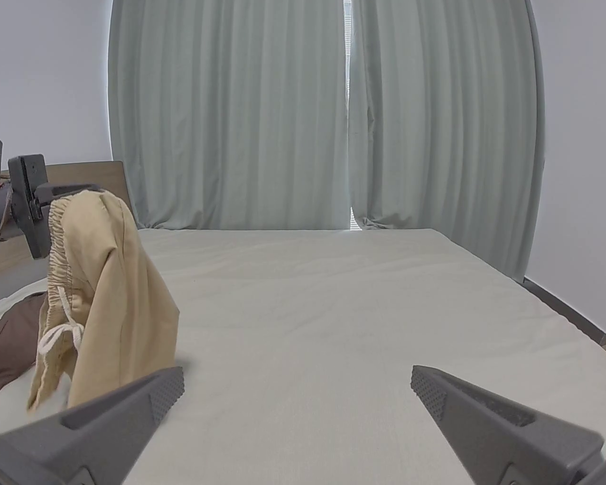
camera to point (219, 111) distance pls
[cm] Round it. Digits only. 129
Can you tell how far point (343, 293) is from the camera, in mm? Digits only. 723
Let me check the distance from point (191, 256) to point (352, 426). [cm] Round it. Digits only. 94
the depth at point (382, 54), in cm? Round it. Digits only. 112
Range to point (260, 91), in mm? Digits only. 1238
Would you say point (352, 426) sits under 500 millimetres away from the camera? yes
